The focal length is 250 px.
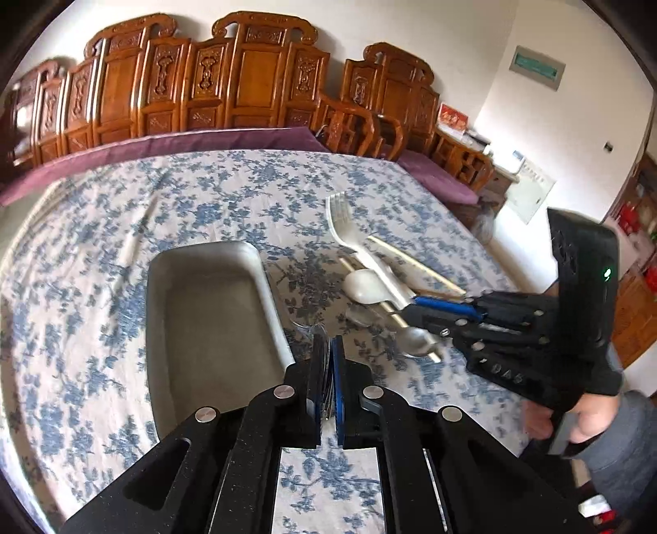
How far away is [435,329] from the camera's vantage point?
16.7cm

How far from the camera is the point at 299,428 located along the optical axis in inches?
2.69

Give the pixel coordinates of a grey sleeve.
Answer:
(624, 452)

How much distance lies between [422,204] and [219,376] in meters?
0.585

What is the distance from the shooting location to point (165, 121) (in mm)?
824

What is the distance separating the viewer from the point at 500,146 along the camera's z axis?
1.394m

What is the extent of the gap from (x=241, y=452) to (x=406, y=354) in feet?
0.879

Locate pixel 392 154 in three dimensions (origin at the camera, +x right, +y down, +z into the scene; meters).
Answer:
(0.240, -0.468, 0.840)

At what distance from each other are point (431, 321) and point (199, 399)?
21.3 centimetres

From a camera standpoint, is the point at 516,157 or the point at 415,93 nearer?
the point at 415,93

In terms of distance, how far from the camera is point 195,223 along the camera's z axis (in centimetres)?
34.6

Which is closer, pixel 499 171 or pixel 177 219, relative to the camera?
pixel 177 219

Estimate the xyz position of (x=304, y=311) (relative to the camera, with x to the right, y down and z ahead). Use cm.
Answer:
(-2.7, 3.8, 29.4)

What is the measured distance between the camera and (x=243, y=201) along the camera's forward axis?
41.1 cm

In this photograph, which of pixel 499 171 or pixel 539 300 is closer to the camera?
pixel 539 300

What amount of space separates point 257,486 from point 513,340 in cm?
15.3

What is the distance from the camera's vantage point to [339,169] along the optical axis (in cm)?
60.5

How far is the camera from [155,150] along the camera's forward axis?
2.328ft
